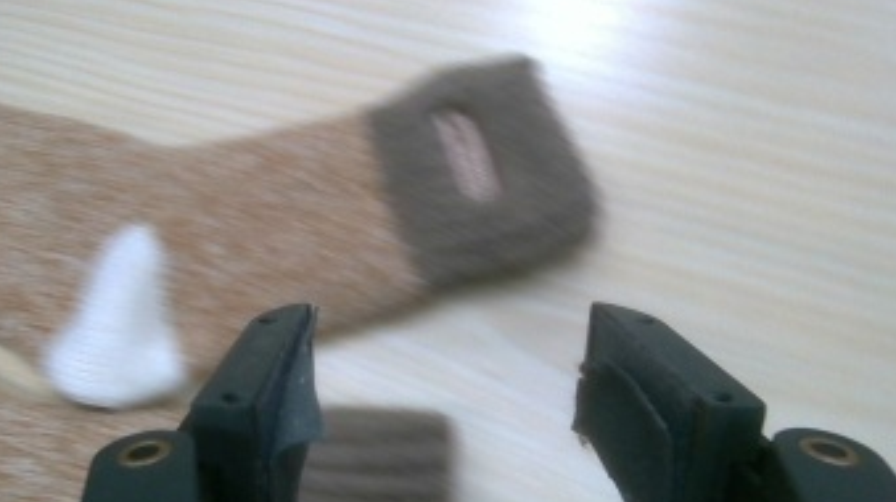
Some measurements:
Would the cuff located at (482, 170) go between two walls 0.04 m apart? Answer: no
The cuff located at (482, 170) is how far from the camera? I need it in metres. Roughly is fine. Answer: roughly 0.21 m
